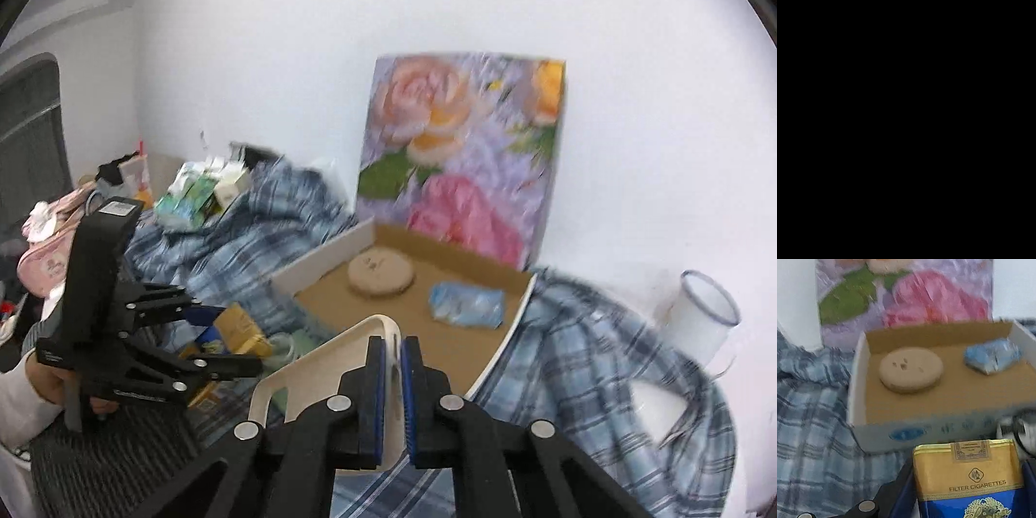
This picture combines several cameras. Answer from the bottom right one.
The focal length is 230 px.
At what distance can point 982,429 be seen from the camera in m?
0.200

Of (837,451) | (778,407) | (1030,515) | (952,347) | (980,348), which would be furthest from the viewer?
(952,347)

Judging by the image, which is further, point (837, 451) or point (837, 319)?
point (837, 319)

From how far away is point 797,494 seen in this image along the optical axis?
7.03 inches

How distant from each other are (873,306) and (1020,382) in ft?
0.830

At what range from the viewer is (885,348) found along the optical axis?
0.334 meters

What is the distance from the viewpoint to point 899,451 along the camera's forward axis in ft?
0.666

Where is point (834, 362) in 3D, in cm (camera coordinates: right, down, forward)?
(-10.5, -3.7, 31.2)

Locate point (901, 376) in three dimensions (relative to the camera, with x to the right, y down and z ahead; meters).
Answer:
(-0.006, -0.014, 0.268)

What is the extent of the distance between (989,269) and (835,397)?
31.1 centimetres

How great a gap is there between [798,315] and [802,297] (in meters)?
0.036

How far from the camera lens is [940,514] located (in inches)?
3.49

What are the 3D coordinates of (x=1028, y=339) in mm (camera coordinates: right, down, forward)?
(173, -75, 288)

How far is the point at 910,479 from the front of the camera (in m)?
0.100

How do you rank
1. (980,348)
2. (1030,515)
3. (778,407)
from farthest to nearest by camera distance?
(980,348)
(778,407)
(1030,515)

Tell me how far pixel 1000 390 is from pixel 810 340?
0.377 metres

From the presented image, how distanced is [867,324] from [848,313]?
3.8cm

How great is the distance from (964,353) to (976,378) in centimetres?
4.0

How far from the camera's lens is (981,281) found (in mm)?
336

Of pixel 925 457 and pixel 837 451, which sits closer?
pixel 925 457

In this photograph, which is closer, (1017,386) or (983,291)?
(1017,386)

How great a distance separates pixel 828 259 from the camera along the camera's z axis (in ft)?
1.023

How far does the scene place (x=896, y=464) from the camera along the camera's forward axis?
0.631 ft
